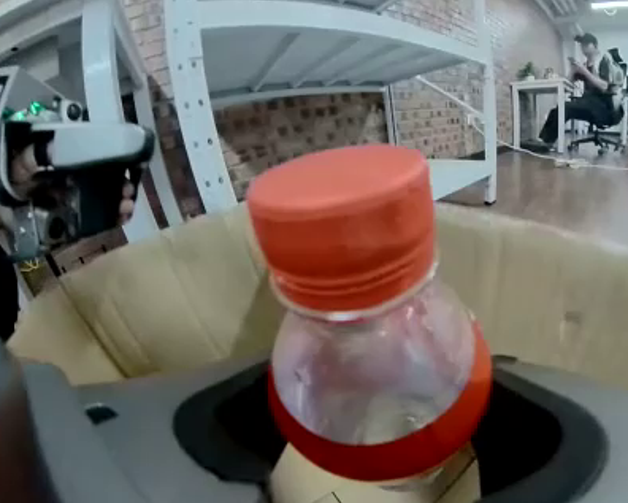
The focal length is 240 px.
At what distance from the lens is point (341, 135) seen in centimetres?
107.7

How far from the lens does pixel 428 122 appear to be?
4.163ft

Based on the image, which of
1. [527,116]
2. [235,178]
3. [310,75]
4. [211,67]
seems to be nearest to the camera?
[211,67]

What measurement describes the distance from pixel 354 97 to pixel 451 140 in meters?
0.856

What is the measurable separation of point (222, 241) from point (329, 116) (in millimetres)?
979

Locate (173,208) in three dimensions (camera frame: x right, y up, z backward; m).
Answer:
(-0.523, 0.146, -0.867)

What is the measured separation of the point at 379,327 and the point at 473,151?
6.847 feet

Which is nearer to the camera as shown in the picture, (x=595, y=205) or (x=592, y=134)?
(x=595, y=205)

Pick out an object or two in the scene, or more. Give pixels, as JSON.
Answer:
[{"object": "clear plastic bottle", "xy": [373, 354]}]

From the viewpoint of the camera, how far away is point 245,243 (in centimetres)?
28.7

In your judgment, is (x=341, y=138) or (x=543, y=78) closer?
(x=341, y=138)

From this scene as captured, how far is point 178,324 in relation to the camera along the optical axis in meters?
0.281

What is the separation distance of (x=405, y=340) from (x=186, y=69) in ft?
1.442

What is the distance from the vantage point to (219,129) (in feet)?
2.889

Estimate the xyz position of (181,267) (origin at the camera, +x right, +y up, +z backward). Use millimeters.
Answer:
(-147, -19, -266)

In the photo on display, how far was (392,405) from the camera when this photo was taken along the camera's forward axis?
0.218 feet

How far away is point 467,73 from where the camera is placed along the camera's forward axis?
128.8 cm

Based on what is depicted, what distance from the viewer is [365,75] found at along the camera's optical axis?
787 mm
